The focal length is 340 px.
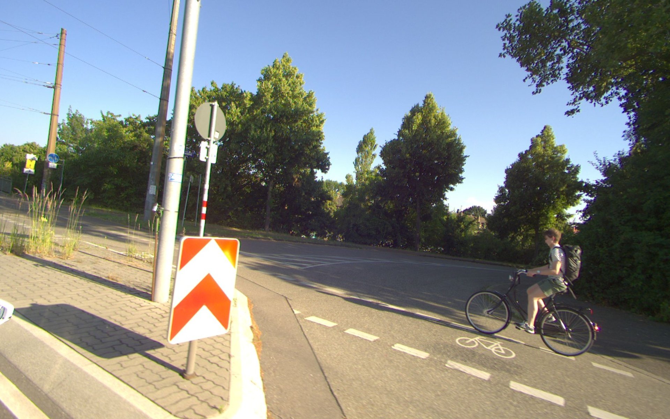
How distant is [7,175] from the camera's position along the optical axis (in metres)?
28.3

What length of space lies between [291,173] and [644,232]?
745 inches

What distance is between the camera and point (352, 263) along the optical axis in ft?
45.9

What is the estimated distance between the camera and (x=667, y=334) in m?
7.71

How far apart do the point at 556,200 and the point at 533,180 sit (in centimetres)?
384

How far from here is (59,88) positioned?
24.1 meters

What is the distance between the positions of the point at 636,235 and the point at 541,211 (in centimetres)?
2280

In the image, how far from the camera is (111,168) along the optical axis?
25.1 m

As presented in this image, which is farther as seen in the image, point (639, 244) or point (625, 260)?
point (625, 260)

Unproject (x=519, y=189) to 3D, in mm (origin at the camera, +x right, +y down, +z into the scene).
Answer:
(16343, -2505, 30847)

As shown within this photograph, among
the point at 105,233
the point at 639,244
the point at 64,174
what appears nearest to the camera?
the point at 639,244

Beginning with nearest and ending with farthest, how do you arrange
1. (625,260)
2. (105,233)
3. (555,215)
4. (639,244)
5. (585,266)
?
(585,266)
(639,244)
(625,260)
(105,233)
(555,215)

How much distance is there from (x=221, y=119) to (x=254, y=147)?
1646 centimetres

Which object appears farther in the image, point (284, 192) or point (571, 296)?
point (284, 192)

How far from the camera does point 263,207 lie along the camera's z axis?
93.0 feet

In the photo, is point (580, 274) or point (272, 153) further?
point (272, 153)

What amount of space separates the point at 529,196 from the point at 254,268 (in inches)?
1091

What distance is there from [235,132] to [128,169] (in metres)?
8.28

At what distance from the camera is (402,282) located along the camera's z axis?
10.8m

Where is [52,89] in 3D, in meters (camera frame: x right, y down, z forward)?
(-19.82, -8.66, 24.04)

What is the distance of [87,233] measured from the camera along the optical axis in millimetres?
12103

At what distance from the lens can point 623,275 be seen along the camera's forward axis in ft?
33.1

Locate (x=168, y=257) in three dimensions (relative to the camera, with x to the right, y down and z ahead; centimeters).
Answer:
(-214, 47, 439)
